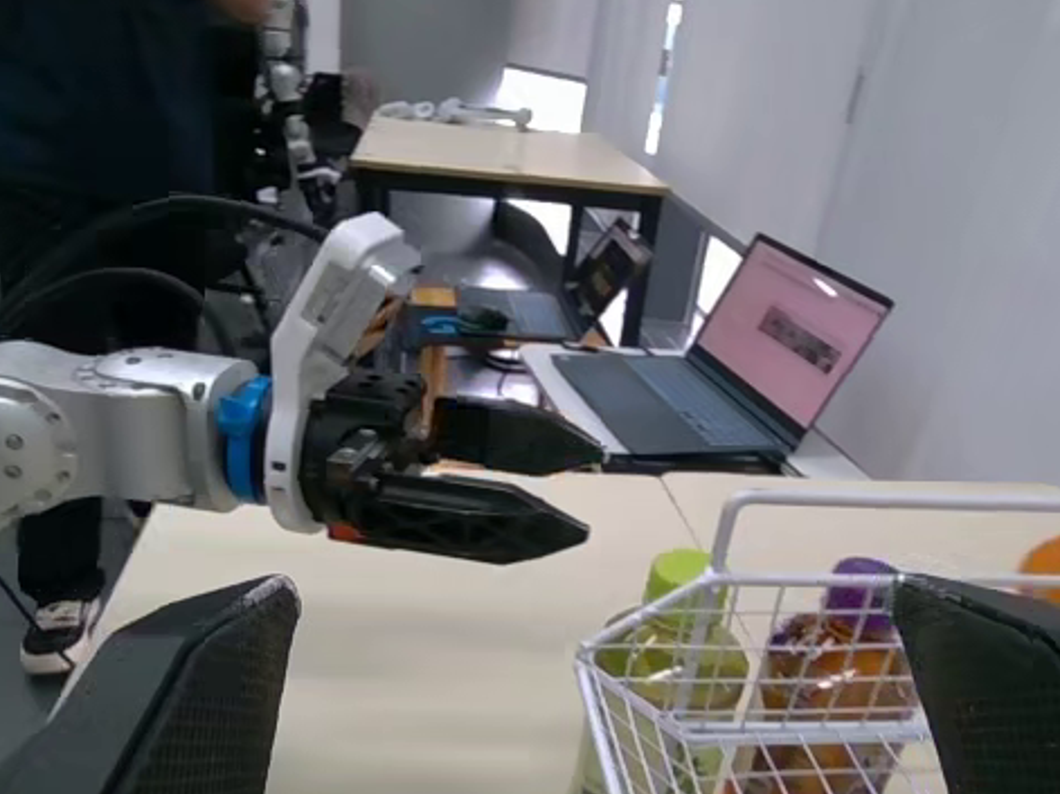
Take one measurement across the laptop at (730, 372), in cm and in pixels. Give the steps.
Real size ≈ 35.8 cm
Endpoints: (620, 439), (869, 290)
Size in pixels = √((869 − 620)² + (439 − 290)²) = 290 px
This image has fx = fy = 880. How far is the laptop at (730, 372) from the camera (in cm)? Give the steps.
Distance = focal length × real size / size in pixels = 880 × 35.8 / 290 = 108.6 cm
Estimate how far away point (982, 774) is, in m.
0.085
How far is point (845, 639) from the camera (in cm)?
34.2
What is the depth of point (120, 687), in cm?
6.9
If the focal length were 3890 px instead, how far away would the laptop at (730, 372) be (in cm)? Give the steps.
Distance = focal length × real size / size in pixels = 3890 × 35.8 / 290 = 480.2 cm
